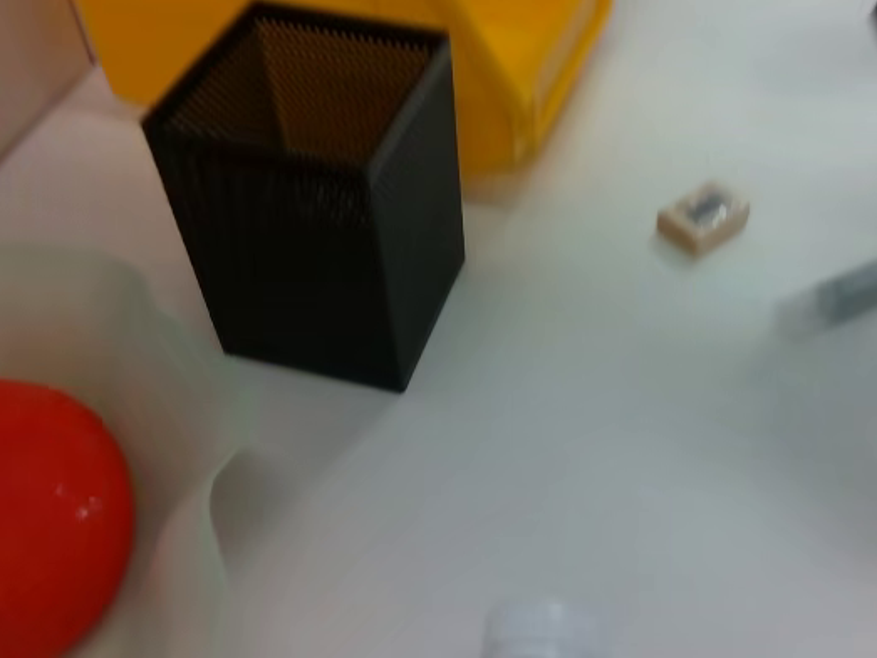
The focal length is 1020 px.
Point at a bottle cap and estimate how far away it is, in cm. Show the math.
Pixel: (540, 633)
Edge pixels: (487, 628), (604, 628)
Span in pixels = 604 - 487 = 117 px
Actual span ≈ 3.6 cm
Distance from the camera = focal length * actual span / span in pixels = 1020 * 3.6 / 117 = 31.4 cm
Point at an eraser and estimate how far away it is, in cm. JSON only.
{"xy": [703, 215], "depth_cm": 44.8}
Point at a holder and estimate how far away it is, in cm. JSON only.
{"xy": [316, 205], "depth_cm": 30.8}
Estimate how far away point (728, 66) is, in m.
0.560
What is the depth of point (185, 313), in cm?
41.5
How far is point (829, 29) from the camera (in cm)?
58.9
